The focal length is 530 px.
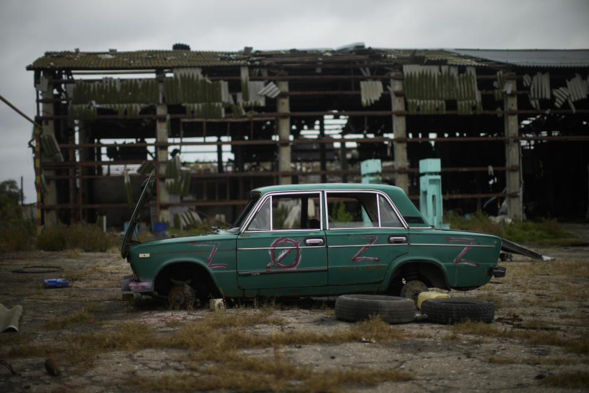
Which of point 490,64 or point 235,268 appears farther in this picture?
point 490,64

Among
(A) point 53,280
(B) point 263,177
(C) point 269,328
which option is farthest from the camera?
(B) point 263,177

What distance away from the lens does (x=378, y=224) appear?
21.5ft

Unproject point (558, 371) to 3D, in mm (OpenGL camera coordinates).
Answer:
(2018, -1336, -4043)

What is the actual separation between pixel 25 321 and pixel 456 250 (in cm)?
513

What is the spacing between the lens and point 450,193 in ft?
103

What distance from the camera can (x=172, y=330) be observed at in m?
5.42

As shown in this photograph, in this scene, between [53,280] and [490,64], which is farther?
[490,64]

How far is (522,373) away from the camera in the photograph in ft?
13.2

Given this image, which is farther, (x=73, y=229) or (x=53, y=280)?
(x=73, y=229)

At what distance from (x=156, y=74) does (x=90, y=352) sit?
18.9 m

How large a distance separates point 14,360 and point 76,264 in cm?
805

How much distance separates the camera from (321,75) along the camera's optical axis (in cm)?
2302

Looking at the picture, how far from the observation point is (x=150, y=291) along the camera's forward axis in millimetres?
6297

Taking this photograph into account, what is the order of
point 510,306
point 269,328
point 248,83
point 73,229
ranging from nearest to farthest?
1. point 269,328
2. point 510,306
3. point 73,229
4. point 248,83

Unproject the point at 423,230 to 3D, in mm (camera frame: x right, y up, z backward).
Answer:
(1587, -420, -6520)

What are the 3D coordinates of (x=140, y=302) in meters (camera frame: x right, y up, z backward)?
(-2.08, -1.43, -7.14)

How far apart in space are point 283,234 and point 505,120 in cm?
1993

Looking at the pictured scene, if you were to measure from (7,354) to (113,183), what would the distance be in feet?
74.9

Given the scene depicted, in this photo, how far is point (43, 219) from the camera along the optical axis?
72.0ft

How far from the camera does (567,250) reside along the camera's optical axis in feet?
50.1

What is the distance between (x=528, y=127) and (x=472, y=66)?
7502mm

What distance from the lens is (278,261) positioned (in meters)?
6.27
